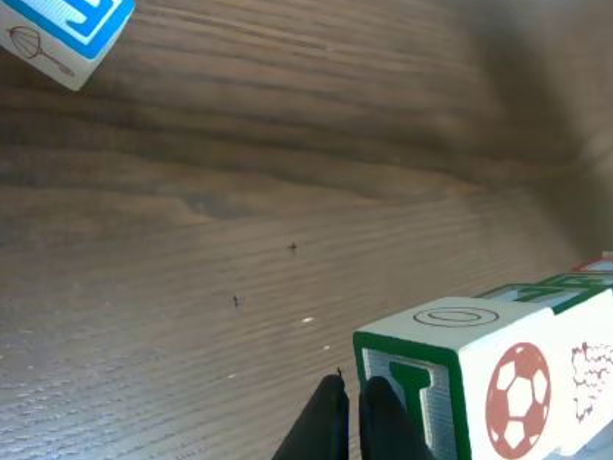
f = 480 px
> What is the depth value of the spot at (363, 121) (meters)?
I'd estimate 0.267 m.
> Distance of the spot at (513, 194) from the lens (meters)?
Somewhere near 0.343 m.
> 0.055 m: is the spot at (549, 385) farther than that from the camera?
Yes.
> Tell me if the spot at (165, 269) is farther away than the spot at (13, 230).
Yes.
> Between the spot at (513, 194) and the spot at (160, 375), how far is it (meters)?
approx 0.272 m
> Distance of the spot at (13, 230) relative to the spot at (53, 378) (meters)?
My estimate is 0.053 m.
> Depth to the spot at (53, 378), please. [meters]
Maybe 0.174 m.
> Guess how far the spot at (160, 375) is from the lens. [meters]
Around 0.193 m.
